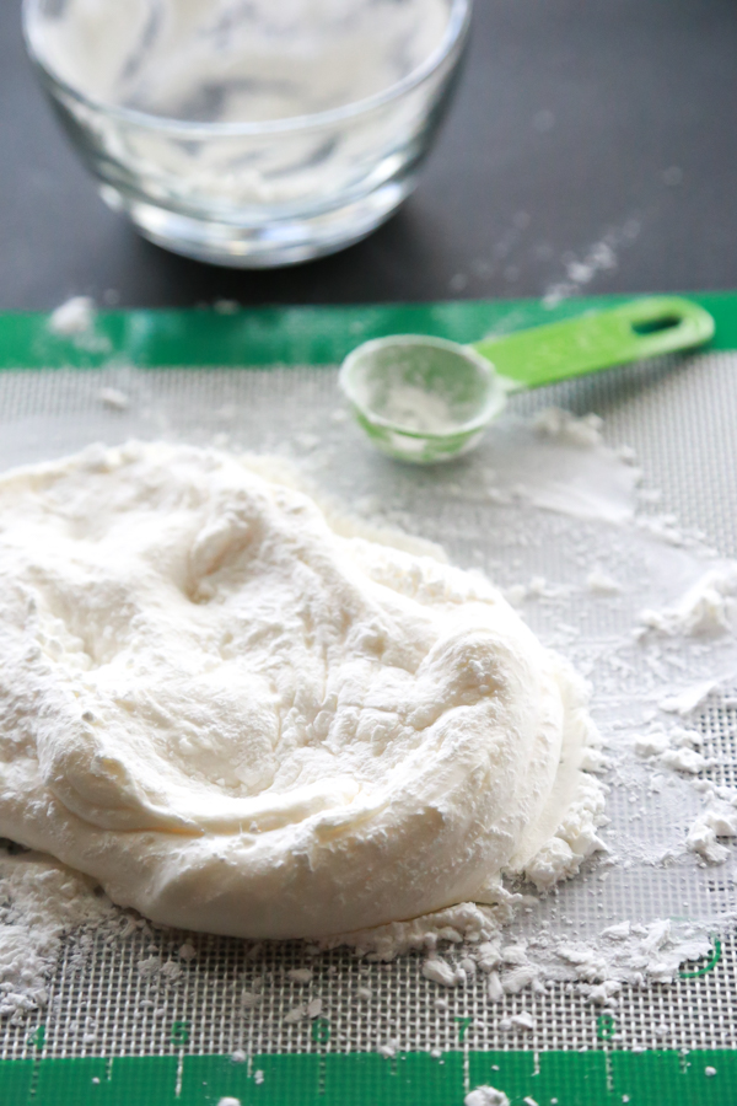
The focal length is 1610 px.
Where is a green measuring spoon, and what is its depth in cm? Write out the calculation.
Position in the image: (484, 374)
Edge pixels: (355, 414), (709, 315)
Size in pixels = sqrt((709 - 355)^2 + (414 - 315)^2) = 368 px
True size ≈ 9.6 cm
Distance = focal length * true size / size in pixels = 1610 * 9.6 / 368 = 42.0 cm
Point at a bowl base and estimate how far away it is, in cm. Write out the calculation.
Position in the image: (262, 235)
Edge pixels: (114, 210), (394, 210)
Size in pixels = 394 - 114 = 280 px
True size ≈ 7.8 cm
Distance = focal length * true size / size in pixels = 1610 * 7.8 / 280 = 44.9 cm
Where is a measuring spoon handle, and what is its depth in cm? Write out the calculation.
Position in the image: (598, 341)
Edge pixels: (493, 363), (709, 316)
Size in pixels = sqrt((709 - 493)^2 + (363 - 316)^2) = 221 px
True size ≈ 5.9 cm
Distance = focal length * true size / size in pixels = 1610 * 5.9 / 221 = 43.0 cm
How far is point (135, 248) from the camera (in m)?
0.47
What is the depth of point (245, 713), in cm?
33.9
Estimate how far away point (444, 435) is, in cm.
40.1
